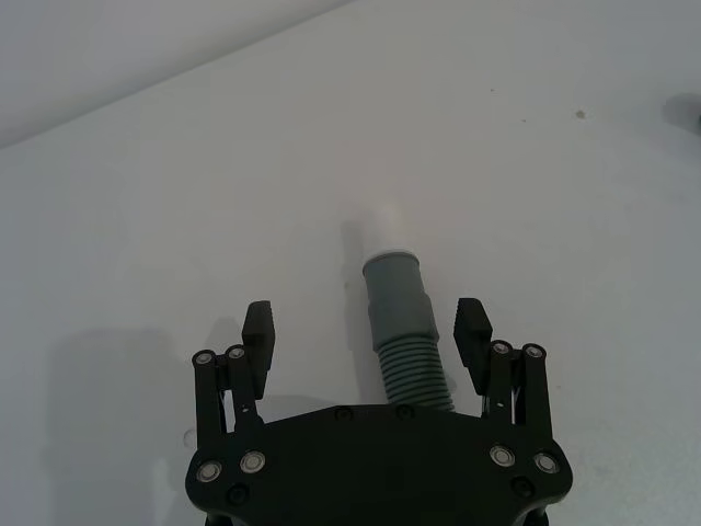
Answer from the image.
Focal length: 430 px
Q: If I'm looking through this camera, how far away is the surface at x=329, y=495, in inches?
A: Looks like 3.5 in.
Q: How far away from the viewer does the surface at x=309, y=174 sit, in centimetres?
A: Its depth is about 25.8 cm.
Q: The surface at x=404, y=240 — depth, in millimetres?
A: 228 mm or so.
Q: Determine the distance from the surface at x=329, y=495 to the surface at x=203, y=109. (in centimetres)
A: My estimate is 27.3 cm.
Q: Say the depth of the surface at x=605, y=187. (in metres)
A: Estimated at 0.229 m.
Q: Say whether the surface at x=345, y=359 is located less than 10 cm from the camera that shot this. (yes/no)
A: No
